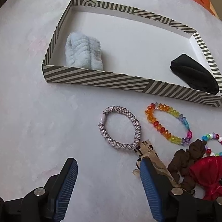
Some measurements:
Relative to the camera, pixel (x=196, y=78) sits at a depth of 256mm.
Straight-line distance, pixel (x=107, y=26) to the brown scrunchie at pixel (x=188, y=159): 296mm.
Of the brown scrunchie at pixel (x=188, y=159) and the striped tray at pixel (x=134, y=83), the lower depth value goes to the brown scrunchie.
